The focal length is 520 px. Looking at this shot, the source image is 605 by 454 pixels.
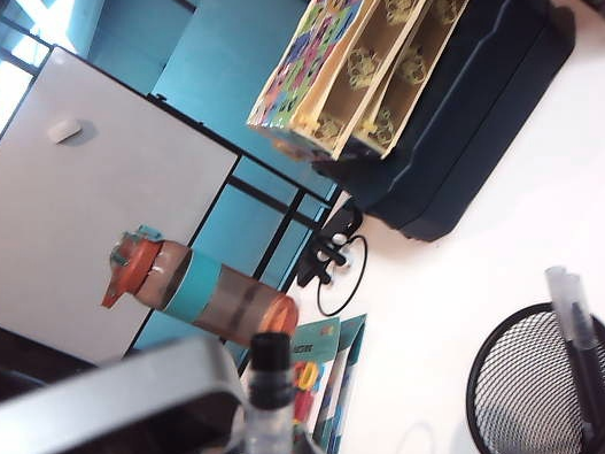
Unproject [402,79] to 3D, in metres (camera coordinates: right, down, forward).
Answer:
(0.106, -0.156, 0.556)

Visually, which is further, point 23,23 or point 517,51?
point 23,23

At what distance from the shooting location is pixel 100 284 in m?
2.25

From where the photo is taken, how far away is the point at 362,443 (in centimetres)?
51.6

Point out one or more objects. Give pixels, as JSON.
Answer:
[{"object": "black mesh cup", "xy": [544, 394]}]

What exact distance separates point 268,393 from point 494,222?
0.46 metres

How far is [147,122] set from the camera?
2268mm

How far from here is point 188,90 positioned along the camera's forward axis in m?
2.74

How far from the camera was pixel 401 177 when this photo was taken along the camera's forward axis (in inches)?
20.51

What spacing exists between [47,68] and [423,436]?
7.200 ft

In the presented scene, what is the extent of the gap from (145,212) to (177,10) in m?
2.21

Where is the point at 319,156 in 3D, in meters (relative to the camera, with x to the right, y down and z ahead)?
(0.023, -0.094, 0.699)

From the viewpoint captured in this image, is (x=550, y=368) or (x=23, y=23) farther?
(x=23, y=23)

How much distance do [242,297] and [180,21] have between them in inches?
141.07

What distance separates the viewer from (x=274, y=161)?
2.77 m

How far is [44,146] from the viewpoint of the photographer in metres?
2.15

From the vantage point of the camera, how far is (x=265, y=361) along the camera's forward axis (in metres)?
0.08

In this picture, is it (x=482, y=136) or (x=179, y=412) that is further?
(x=482, y=136)
